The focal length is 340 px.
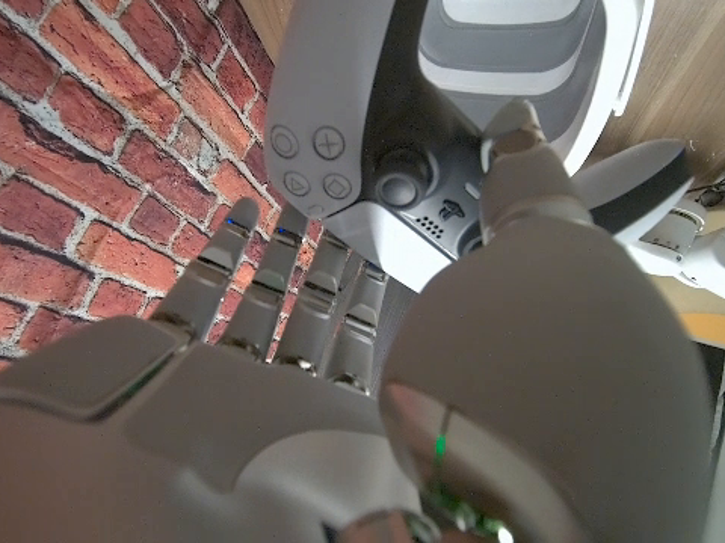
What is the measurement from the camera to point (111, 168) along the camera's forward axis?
46.1 cm

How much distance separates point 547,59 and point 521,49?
3.0cm

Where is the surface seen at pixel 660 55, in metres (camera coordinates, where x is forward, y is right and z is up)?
(0.397, 0.322, 0.217)

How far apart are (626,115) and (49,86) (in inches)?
28.57

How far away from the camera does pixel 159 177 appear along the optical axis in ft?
1.729

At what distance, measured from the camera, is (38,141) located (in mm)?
386

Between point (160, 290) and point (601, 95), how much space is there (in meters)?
0.647

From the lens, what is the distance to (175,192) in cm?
56.3

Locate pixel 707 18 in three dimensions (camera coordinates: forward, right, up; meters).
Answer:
(0.356, 0.329, 0.224)

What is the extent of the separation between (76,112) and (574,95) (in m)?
0.570

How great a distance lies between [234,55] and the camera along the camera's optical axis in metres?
0.589

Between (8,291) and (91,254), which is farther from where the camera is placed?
(91,254)

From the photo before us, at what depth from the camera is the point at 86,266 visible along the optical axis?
46.5cm

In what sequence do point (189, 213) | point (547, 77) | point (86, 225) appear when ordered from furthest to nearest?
point (189, 213) > point (86, 225) > point (547, 77)

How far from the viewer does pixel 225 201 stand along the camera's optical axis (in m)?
0.667

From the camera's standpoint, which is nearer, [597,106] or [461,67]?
[597,106]

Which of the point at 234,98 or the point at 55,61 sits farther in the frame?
the point at 234,98

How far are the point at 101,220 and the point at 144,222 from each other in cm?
6.4

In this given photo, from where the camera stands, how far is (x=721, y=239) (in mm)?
421

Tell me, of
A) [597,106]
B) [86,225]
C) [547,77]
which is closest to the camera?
[597,106]

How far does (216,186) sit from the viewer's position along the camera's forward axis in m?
0.638

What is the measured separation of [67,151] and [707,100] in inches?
30.47

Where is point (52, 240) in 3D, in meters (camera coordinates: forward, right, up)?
(0.421, -0.416, 0.038)
